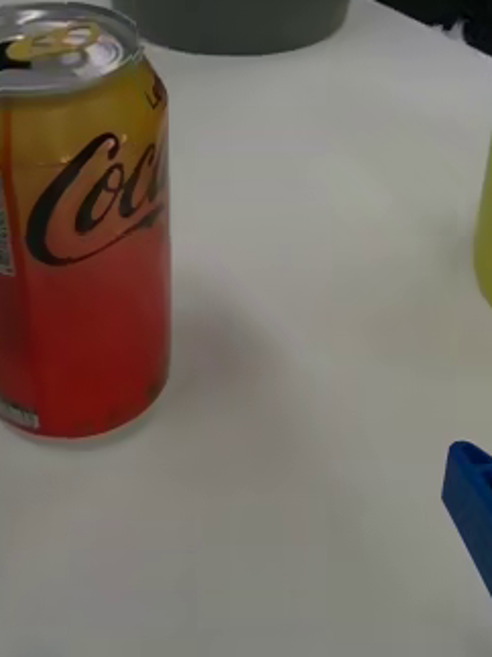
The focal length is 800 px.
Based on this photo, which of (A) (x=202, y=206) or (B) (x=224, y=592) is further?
(A) (x=202, y=206)

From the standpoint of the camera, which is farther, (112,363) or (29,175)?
(112,363)

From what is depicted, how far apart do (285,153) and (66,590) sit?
245 millimetres

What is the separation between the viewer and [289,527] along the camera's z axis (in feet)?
0.787

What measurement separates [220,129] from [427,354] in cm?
17.9

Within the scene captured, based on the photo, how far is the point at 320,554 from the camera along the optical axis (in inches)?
9.23

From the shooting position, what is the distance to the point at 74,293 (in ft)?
0.683

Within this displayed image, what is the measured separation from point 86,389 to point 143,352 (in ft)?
0.067

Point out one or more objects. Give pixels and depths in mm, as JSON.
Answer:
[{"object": "can", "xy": [51, 226], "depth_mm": 192}]

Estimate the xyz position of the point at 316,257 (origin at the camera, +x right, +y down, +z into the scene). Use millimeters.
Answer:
(28, -30, 334)

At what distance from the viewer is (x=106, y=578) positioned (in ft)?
0.732

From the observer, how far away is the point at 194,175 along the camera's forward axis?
14.82 inches

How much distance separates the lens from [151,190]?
8.13 inches

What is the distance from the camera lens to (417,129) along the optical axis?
415 millimetres

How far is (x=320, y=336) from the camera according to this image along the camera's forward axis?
0.300 m

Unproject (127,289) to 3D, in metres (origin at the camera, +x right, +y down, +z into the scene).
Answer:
(-0.033, -0.011, 0.219)

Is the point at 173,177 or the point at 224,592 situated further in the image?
the point at 173,177

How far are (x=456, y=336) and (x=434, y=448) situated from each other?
0.180ft
